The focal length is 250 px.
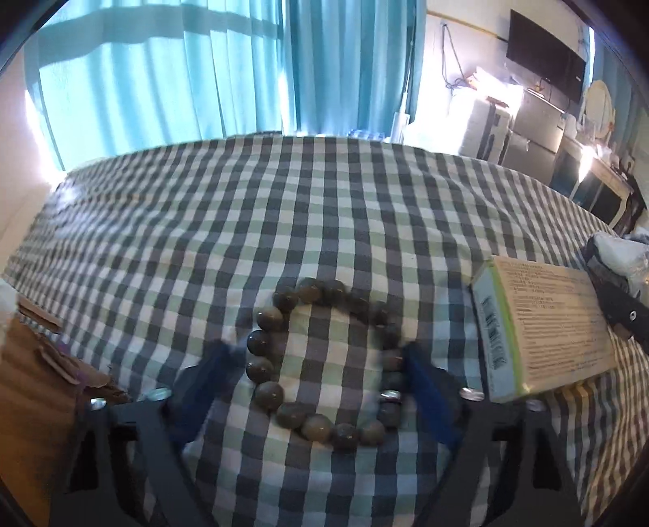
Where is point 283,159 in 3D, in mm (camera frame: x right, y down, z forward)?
(-27, -101, 196)

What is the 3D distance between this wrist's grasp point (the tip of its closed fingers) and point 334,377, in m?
0.027

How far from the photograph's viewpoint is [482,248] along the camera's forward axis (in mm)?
140

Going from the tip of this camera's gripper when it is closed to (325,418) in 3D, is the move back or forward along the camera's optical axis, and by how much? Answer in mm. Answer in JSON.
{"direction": "back", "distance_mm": 36}

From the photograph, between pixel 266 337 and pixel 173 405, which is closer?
pixel 173 405

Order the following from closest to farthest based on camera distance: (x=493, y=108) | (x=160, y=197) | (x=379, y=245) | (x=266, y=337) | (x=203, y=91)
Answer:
(x=266, y=337)
(x=379, y=245)
(x=160, y=197)
(x=203, y=91)
(x=493, y=108)

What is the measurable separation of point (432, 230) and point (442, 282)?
0.126ft

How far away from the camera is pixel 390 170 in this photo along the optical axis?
0.591 feet

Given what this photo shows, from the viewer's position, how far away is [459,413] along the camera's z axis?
2.45 inches

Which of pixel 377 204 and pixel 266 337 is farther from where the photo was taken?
pixel 377 204

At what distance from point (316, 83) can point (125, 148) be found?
137.8 cm

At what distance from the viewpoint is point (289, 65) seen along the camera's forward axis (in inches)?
47.99

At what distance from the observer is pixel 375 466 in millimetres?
82

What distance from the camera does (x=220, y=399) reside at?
0.326 feet

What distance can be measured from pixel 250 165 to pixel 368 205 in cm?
10.8

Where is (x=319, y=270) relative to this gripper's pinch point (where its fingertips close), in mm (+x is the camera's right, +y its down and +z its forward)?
(2, -39, 6)

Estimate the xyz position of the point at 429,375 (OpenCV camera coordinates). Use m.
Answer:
(0.043, 0.037, 0.083)

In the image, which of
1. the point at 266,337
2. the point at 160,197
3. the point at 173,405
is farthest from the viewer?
the point at 160,197

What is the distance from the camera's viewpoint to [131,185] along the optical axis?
19.7 cm

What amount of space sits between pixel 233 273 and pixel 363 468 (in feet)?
0.403

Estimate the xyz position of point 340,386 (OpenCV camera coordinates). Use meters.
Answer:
(0.011, 0.049, 0.105)

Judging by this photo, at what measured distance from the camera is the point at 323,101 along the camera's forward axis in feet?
4.729

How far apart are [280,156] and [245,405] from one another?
0.191 m

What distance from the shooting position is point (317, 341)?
117 millimetres

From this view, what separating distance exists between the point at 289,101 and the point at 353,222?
1761 mm

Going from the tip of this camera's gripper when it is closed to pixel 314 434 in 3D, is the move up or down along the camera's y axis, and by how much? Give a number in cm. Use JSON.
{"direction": "down", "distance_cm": 2.9}

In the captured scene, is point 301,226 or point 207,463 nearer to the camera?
point 207,463
